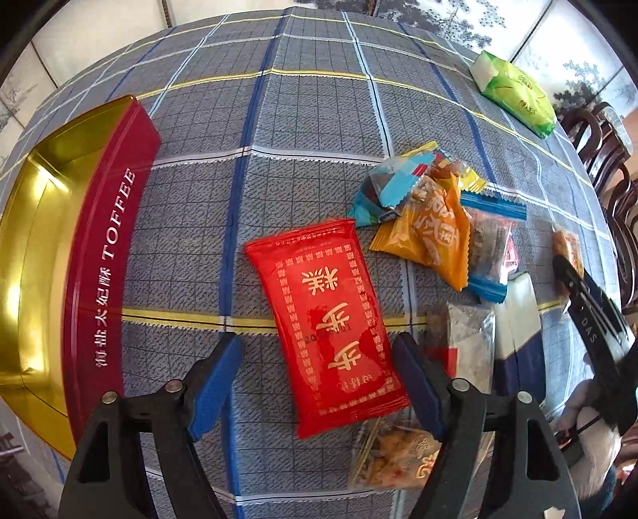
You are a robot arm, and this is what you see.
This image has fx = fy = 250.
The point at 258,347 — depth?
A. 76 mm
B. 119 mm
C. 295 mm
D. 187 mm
B
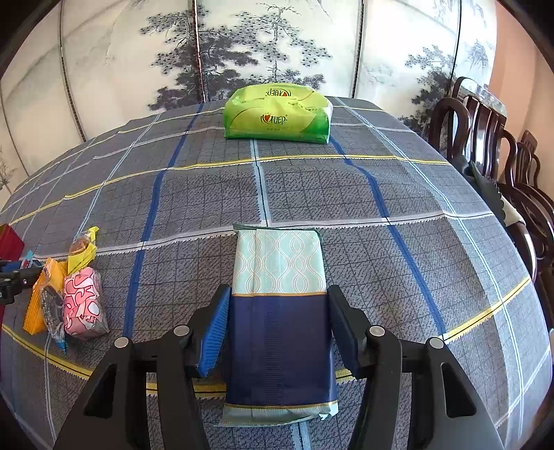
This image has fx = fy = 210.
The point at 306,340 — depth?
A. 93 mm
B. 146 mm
A
